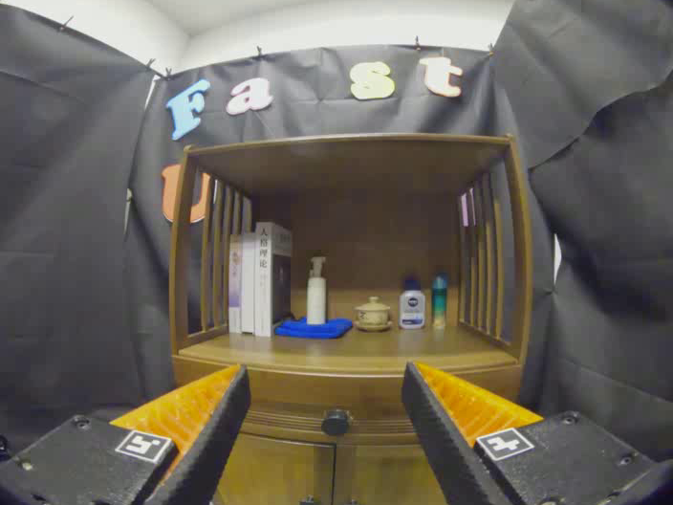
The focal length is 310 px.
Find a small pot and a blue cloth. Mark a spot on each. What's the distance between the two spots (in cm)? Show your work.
Small pot: at (370, 312), depth ≈ 67.4 cm
Blue cloth: at (336, 326), depth ≈ 64.3 cm
Offset across the image ≈ 8.3 cm
Depth offset = 67.4 - 64.3 = 3.1 cm
Straight-line distance = √(offset across the image² + depth offset²) = √(8.3² + 3.1²) = 8.9 cm
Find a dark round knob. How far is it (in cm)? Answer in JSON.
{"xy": [336, 422], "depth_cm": 33.2}
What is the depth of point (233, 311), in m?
0.632
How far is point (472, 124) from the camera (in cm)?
115.1
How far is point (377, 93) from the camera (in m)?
1.259
